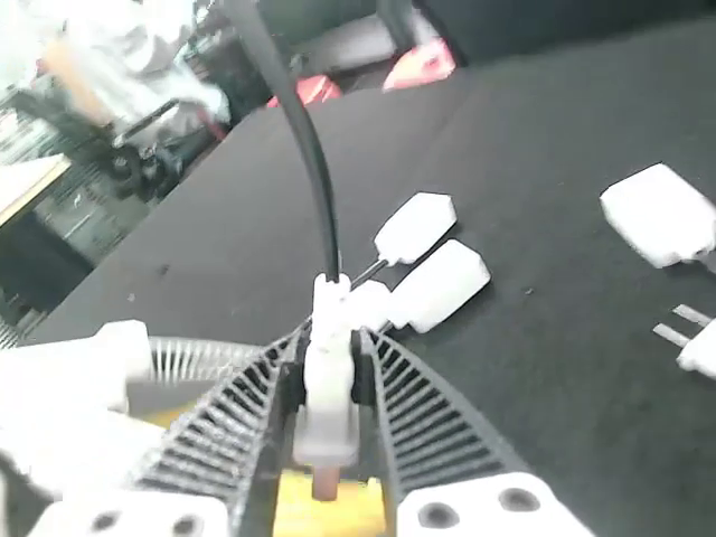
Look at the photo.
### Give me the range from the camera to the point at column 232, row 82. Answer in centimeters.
~175cm.

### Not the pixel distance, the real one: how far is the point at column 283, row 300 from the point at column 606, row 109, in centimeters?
~26cm.

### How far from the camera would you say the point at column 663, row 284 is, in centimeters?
~23cm.

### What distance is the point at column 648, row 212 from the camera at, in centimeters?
~23cm.

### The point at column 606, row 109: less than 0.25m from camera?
No.

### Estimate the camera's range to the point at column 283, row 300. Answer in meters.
~0.37m.

